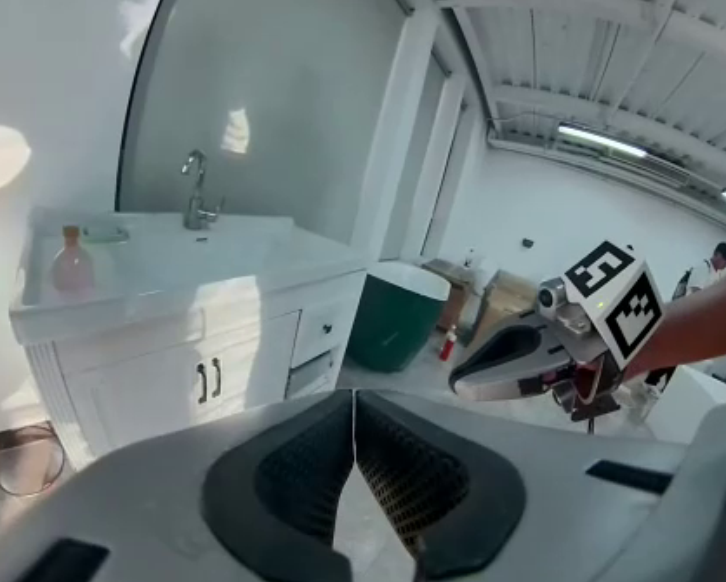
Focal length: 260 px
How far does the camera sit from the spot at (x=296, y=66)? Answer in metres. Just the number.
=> 0.964
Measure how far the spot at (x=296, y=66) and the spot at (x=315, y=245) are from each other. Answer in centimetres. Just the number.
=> 90.7
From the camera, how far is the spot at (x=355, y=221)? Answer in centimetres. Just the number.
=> 192.1
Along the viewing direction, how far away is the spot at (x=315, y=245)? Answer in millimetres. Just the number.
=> 942
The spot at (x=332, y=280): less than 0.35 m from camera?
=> No.
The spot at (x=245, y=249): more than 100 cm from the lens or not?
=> No.
